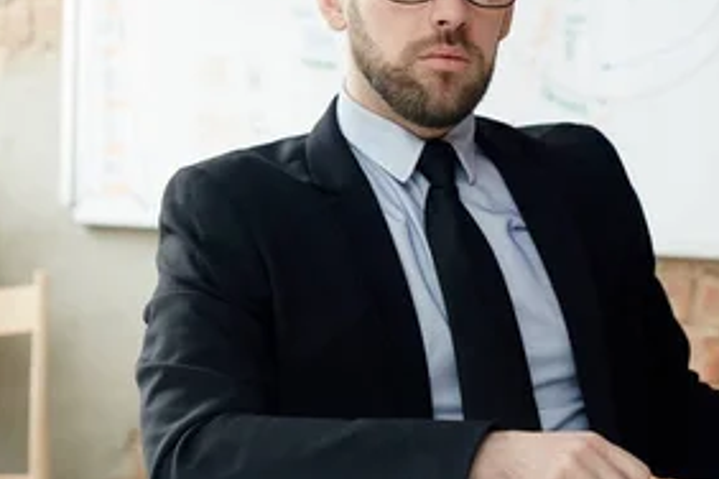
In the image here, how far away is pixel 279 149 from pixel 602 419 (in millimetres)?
462

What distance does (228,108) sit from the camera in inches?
148

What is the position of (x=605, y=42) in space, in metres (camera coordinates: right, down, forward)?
(0.44, -0.36, 3.34)

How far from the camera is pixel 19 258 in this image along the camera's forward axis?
13.4 ft

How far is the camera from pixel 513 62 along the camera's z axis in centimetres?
344

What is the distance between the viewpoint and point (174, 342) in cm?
181

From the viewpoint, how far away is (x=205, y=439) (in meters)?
1.66

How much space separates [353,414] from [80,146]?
2171mm

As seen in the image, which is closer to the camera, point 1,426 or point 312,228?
point 312,228

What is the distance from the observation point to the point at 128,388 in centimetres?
396

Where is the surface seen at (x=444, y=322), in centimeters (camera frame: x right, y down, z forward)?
(9, 9, 195)

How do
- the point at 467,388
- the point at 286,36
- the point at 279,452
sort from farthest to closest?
the point at 286,36 → the point at 467,388 → the point at 279,452

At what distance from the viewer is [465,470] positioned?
156 centimetres

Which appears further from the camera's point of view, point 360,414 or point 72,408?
point 72,408

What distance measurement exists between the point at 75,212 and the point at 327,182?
2.07 meters

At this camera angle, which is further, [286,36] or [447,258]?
[286,36]

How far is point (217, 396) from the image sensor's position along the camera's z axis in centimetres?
174

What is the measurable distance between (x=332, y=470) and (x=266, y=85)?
2212 mm

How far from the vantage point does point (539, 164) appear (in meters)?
2.18

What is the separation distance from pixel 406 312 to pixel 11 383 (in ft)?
7.71

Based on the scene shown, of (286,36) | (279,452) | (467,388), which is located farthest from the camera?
(286,36)

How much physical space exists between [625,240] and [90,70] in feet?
6.53

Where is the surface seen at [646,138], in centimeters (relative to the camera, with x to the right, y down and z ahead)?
(51, -18, 331)
